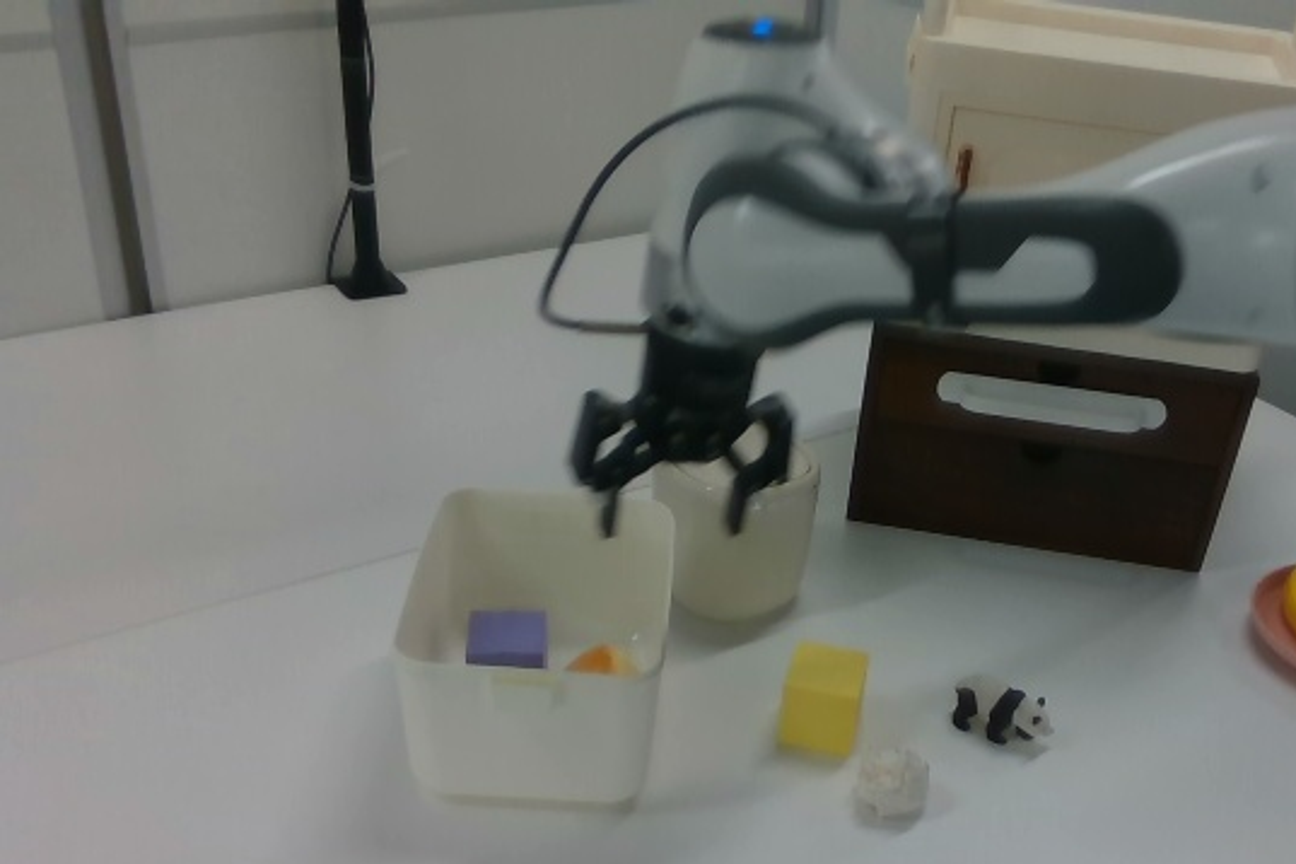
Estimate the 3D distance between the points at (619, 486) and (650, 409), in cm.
6.1
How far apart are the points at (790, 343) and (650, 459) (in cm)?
22.4
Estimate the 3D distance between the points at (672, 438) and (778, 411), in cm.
7.7
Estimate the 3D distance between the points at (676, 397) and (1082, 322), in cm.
31.3
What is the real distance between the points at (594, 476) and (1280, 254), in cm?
46.8
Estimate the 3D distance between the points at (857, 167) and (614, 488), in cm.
29.8
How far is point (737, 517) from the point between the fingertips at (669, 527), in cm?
4.8
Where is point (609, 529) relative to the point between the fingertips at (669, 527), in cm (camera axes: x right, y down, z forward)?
-3.9, 0.3, -2.9
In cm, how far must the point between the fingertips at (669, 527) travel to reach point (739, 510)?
5.0
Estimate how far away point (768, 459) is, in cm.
101.8
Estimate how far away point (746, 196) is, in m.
0.729
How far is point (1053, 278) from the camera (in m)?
0.678
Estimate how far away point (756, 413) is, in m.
0.980
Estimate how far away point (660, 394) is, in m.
0.928
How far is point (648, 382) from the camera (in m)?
0.933
